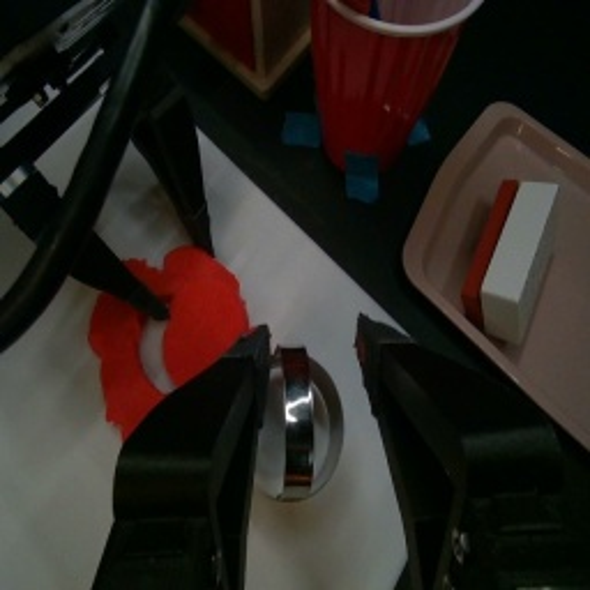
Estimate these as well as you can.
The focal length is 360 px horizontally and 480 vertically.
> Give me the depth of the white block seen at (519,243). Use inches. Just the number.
8.5
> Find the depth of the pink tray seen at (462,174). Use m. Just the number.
0.265
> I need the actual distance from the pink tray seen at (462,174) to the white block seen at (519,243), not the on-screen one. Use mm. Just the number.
66
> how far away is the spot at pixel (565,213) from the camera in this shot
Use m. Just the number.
0.262
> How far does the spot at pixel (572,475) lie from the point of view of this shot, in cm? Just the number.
20.6
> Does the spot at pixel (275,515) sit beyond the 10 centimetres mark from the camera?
Yes.
